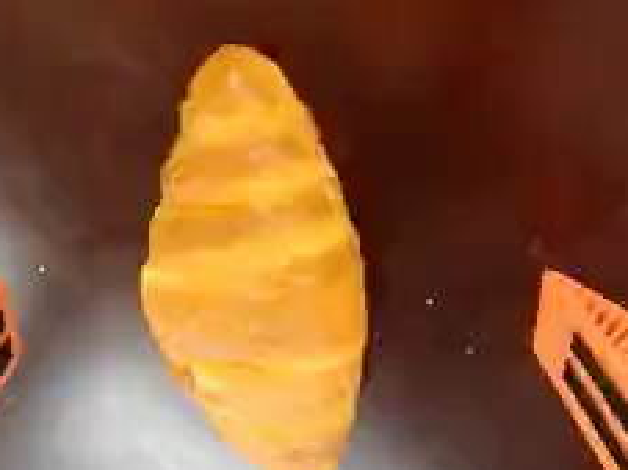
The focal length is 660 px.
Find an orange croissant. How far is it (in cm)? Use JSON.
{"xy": [253, 286], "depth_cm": 17.5}
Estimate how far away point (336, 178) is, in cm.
20.3
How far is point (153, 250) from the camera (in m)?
0.19
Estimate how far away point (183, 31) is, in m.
0.20
